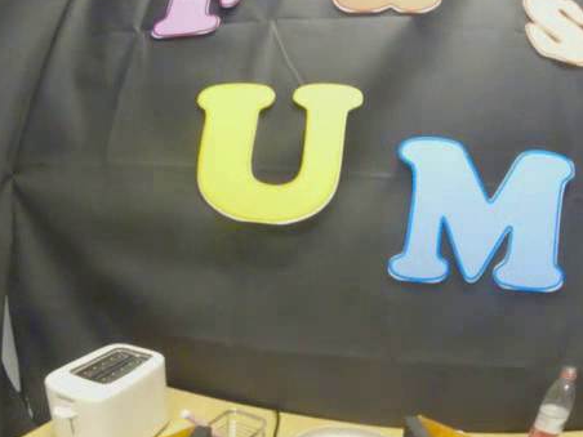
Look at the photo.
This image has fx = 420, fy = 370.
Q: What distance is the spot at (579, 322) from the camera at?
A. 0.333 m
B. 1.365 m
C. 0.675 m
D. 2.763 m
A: C
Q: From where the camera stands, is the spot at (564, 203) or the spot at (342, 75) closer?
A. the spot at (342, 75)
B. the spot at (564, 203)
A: B
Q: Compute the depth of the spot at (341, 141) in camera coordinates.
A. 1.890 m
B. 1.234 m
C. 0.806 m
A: C
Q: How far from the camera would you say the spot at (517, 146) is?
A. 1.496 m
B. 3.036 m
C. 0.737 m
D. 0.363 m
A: C
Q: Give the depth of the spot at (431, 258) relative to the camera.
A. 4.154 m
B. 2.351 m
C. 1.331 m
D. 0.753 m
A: D
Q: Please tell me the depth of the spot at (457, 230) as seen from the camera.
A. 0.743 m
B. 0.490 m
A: A
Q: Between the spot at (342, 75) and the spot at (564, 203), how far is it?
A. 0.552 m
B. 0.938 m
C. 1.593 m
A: A
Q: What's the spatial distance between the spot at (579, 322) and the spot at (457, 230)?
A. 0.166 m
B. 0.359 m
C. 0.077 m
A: B
